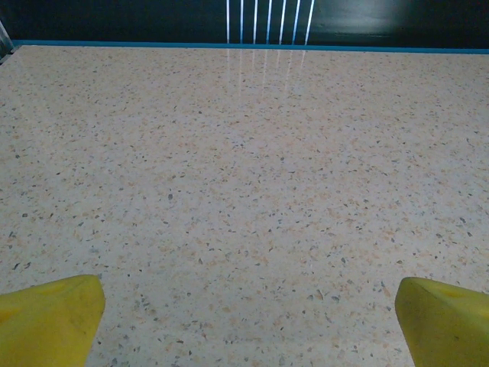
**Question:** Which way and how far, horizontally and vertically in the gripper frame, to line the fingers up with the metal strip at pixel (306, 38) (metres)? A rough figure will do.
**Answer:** Right: 0.08 metres, up: 0.06 metres.

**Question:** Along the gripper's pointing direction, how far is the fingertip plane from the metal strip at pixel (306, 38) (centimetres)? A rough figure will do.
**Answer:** About 40 centimetres.

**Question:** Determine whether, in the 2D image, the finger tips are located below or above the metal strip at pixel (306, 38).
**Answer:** Below.

